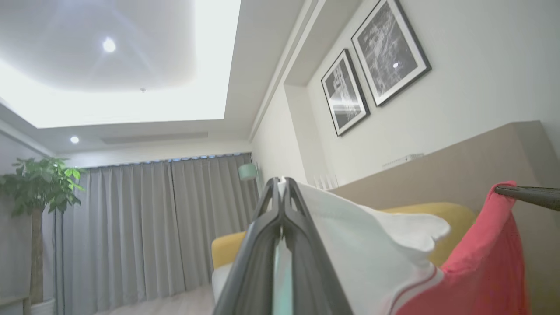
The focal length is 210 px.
Which is nearer to the camera, would you say: the surface at x=84, y=117 or the surface at x=58, y=41?
Answer: the surface at x=58, y=41
Next, the distance between the surface at x=58, y=41 and the surface at x=383, y=160. Measure in feet. A rough figure will do.
Answer: 9 ft
What's the distance from my viewpoint to the surface at x=66, y=45, in feet? A rough figure will do.
Answer: 5 ft
Of the surface at x=383, y=160 and the surface at x=60, y=199, which is a longer way from the camera?
Answer: the surface at x=60, y=199
How far is the surface at x=323, y=98 located from the surface at x=60, y=199, in feet? A rough figure will do.
Answer: 10 ft
